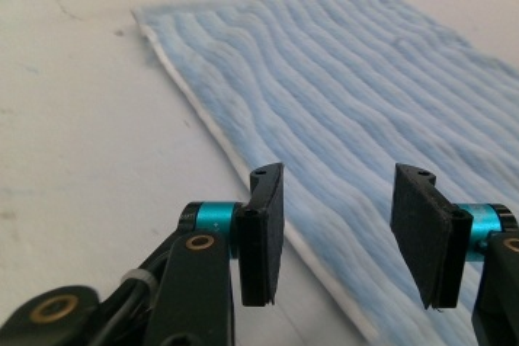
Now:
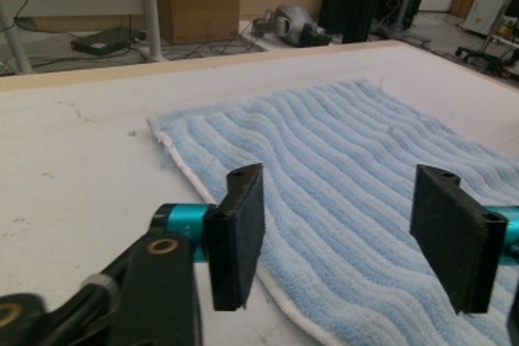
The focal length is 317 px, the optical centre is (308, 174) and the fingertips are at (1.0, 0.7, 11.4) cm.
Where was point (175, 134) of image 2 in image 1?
[161, 30]
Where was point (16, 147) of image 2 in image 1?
[1, 42]
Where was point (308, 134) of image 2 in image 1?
[305, 39]
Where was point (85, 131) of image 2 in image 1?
[70, 28]
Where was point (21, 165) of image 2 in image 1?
[6, 59]
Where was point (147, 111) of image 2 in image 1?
[134, 5]
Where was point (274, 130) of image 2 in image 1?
[265, 31]
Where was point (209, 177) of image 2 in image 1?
[190, 73]
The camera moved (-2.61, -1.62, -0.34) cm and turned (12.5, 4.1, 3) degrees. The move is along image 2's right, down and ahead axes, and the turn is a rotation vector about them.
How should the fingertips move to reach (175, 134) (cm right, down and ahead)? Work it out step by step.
In image 1: (161, 30)
Lens distortion: small
Without the rotation = (161, 30) rotated by (-12.5, -4.1, -3) degrees = (138, 111)
Parallax in x = 138 − 175 = -37 px
Pixels from centre = 138 − 308 = -170 px
Depth = (focal length × move right − pixels from centre × move ahead) / parallax = (317 × (-2.61) − (-170) × (-0.34)) / (-37) = (-827.37 − 57.8) / (-37) = -885.17 / (-37) = 23.9 cm
Right of the camera = (x − centre x) × depth / focal length = (175 − 308) × 23.9 / 317 = -10.0 cm
Down from the camera = (y − centre y) × depth / focal length = (134 − 174) × 23.9 / 317 = -3.0 cm
Offset = (right, down, depth) − fingertips = (-10.0, -3.0, 23.9) − (1.0, 0.7, 11.4) = (-11.0, -3.7, 12.5) cm
Would the fingertips close on that exact spot? no
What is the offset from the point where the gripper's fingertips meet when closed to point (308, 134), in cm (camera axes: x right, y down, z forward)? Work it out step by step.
In image 1: (305, 39)
Lens distortion: small
Without the rotation = (305, 39) rotated by (-12.5, -4.1, -3) degrees = (278, 115)
Parallax in x = 278 − 308 = -30 px
Pixels from centre = 278 − 308 = -30 px
Depth = (focal length × move right − pixels from centre × move ahead) / parallax = (317 × (-2.61) − (-30) × (-0.34)) / (-30) = (-827.37 − 10.2) / (-30) = -837.57 / (-30) = 27.9 cm
Right of the camera = (x − centre x) × depth / focal length = (308 − 308) × 27.9 / 317 = 0.0 cm
Down from the camera = (y − centre y) × depth / focal length = (134 − 174) × 27.9 / 317 = -3.5 cm
Offset = (right, down, depth) − fingertips = (0.0, -3.5, 27.9) − (1.0, 0.7, 11.4) = (-1.0, -4.2, 16.5) cm
Would the fingertips close on that exact spot? no
